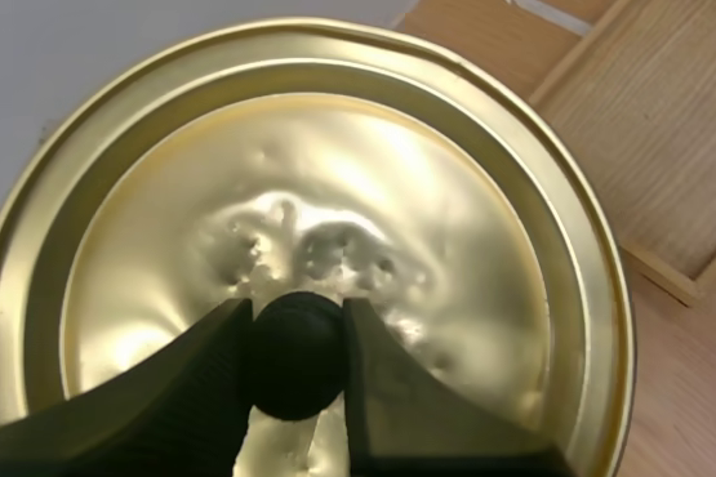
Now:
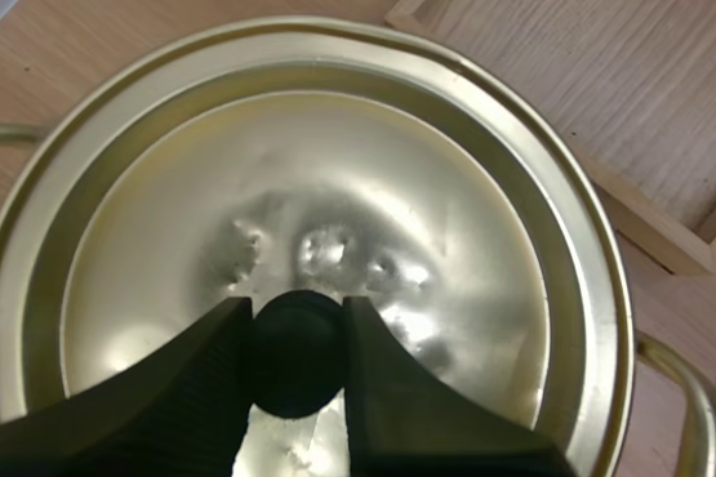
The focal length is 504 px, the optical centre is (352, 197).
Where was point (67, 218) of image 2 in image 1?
moved
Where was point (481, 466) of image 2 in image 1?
on the gripper
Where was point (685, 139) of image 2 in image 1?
[689, 215]
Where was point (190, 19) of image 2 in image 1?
hidden
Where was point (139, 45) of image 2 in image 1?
hidden
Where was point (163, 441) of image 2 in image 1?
on the gripper
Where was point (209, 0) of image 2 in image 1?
hidden
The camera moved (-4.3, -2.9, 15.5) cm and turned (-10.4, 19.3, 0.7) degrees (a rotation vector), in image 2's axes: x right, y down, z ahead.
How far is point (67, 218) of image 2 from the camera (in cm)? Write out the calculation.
In image 1: it moved, so can't triangulate
Depth by eye ~ 13.5 cm
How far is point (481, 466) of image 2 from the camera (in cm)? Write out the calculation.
In image 1: it moves with the camera, so can't triangulate
Depth by eye ~ 5.1 cm
